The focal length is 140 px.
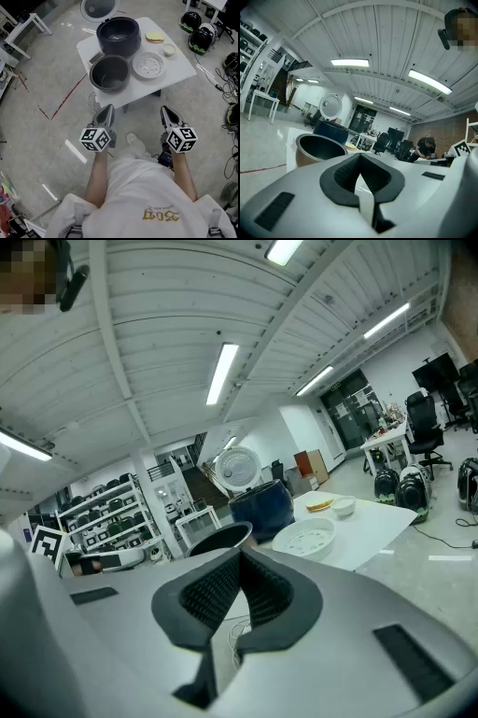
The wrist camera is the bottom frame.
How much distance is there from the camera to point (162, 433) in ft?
10.54

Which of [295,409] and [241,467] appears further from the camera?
[295,409]

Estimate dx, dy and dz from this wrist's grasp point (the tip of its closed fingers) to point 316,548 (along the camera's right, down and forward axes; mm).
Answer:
(237, 162, 266)

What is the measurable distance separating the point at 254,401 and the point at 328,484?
9.691 ft

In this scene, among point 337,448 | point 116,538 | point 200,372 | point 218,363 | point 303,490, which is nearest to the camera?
point 218,363

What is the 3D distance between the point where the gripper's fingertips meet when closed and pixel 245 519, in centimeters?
46.7

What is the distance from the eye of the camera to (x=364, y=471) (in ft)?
8.10

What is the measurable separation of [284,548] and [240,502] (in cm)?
23.9

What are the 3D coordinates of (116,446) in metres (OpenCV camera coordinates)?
(-2.857, -0.757, 2.648)

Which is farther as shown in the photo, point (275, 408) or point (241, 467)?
point (275, 408)

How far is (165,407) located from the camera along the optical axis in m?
2.43

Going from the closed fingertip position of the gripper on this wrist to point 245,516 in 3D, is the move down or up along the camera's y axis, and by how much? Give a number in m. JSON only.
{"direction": "down", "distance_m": 0.101}

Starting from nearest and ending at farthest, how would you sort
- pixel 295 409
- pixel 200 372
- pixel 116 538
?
pixel 200 372 < pixel 116 538 < pixel 295 409

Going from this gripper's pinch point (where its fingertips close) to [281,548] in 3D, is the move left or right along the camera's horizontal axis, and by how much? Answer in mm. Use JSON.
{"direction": "right", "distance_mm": 153}

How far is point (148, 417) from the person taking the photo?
8.006 ft

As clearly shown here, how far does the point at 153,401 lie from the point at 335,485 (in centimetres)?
401.2

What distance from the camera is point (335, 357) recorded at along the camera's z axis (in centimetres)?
223.1

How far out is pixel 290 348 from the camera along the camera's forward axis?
79.49 inches

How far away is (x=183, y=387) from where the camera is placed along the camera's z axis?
204.3 cm

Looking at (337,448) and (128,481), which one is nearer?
(128,481)

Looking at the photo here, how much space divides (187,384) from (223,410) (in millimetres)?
1545

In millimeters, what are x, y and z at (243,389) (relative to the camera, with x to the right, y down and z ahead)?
(80, -1859, 2614)

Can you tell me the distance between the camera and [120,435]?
243.9cm

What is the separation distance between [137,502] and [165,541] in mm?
1064

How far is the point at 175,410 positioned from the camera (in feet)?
8.83

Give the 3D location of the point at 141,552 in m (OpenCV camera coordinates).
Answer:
(-0.158, 0.119, 0.189)

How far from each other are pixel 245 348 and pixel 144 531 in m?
3.88
